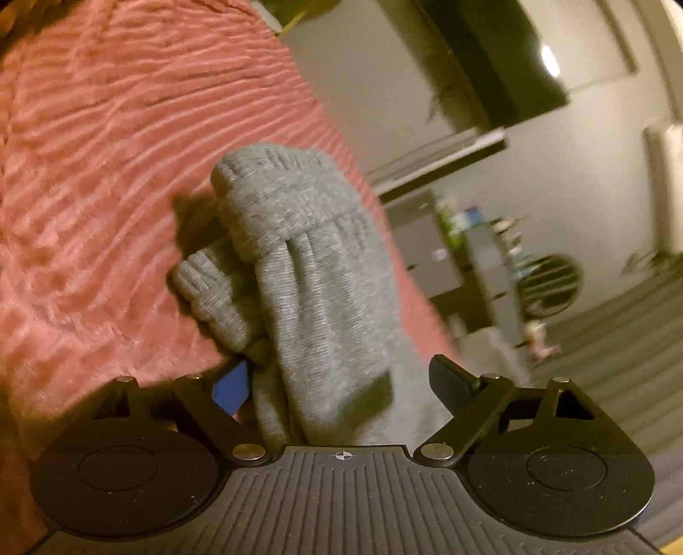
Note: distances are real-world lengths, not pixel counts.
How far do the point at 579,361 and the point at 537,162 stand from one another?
3.905 feet

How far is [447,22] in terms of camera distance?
1.205m

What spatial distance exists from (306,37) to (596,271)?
90.26 inches

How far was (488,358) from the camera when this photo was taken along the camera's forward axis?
140.8 cm

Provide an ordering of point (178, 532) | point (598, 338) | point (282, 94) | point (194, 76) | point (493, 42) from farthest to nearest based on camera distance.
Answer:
point (598, 338), point (493, 42), point (282, 94), point (194, 76), point (178, 532)

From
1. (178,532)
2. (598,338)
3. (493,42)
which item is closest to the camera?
(178,532)

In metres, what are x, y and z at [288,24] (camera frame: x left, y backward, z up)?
(0.296, -1.287, 1.388)

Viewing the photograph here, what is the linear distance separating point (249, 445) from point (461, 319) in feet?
5.579

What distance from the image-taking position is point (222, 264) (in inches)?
5.42

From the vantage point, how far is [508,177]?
153.6cm

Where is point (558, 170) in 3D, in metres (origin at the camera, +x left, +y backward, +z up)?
(-1.228, -1.443, 0.643)

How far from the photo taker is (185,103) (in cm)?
17.3

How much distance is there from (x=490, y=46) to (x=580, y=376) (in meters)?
1.895

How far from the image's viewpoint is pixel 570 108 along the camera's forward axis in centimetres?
126.0

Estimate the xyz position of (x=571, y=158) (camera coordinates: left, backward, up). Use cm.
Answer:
(-131.1, -138.8, 71.7)

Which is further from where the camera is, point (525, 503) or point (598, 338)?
point (598, 338)

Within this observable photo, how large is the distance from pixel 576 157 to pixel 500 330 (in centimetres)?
111.8

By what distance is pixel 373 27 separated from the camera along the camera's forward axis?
1.321 metres

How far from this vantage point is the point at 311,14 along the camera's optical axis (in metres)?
1.308

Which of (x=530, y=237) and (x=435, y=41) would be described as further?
(x=530, y=237)

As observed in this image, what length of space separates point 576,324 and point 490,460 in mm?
2283

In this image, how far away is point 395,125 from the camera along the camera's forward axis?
1580 mm
